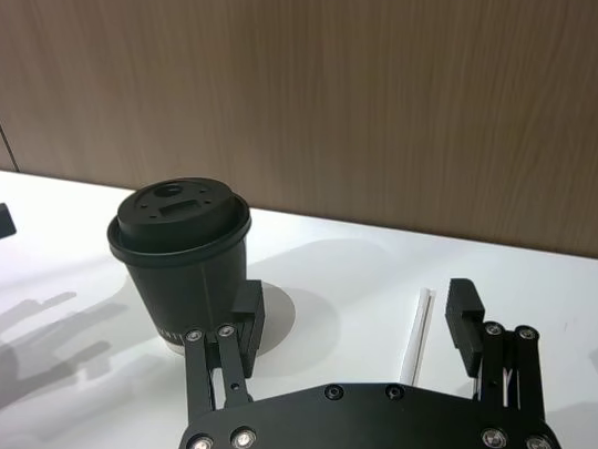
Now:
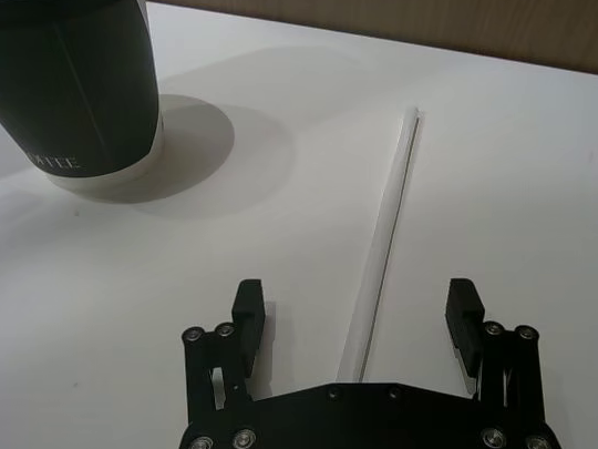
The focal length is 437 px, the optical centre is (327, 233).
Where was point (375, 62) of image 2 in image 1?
[398, 250]
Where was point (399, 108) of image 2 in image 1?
[416, 287]
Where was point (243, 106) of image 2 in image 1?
[301, 288]
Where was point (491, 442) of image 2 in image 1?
on the gripper
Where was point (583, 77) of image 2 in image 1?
[561, 256]
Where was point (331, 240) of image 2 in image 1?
hidden
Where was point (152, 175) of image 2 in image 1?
hidden
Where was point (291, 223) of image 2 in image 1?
[338, 380]
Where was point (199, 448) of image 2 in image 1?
on the gripper
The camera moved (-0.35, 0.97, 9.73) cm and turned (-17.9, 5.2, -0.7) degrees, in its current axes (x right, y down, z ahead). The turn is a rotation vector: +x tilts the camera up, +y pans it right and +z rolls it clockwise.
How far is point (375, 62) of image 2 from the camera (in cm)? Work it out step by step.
Same point in image 1: (398, 250)
Lens distortion: small
Without the rotation = (398, 250) rotated by (17.9, -5.2, 0.7) degrees = (360, 112)
Shift in y = 112 - 62 = 50 px
Pixels from centre = 112 - 233 = -121 px
Depth = (focal length * move down - pixels from centre * move ahead) / shift = (437 * 0.97 - (-121) * 9.73) / 50 = (423.89 - (-1177.33)) / 50 = 1601.22 / 50 = 32.0 cm
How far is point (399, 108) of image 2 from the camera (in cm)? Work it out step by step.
Same point in image 1: (416, 287)
Lens distortion: small
Without the rotation = (416, 287) rotated by (17.9, -5.2, 0.7) degrees = (376, 150)
Shift in y = 150 - 108 = 42 px
Pixels from centre = 150 - 233 = -83 px
Depth = (focal length * move down - pixels from centre * move ahead) / shift = (437 * 0.97 - (-83) * 9.73) / 42 = (423.89 - (-807.59)) / 42 = 1231.48 / 42 = 29.3 cm
